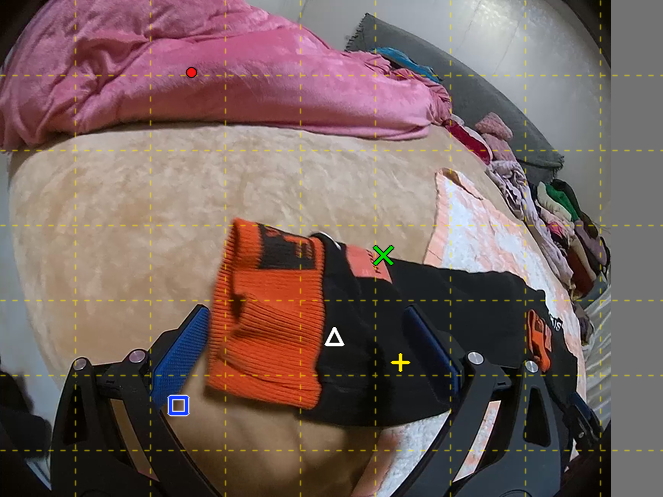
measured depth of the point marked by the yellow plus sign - 0.12 metres.
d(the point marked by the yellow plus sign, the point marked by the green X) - 0.09 metres.
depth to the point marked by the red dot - 0.19 metres.
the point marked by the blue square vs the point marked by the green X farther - The point marked by the green X.
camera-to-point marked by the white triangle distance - 0.11 metres.
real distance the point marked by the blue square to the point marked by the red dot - 0.30 metres.
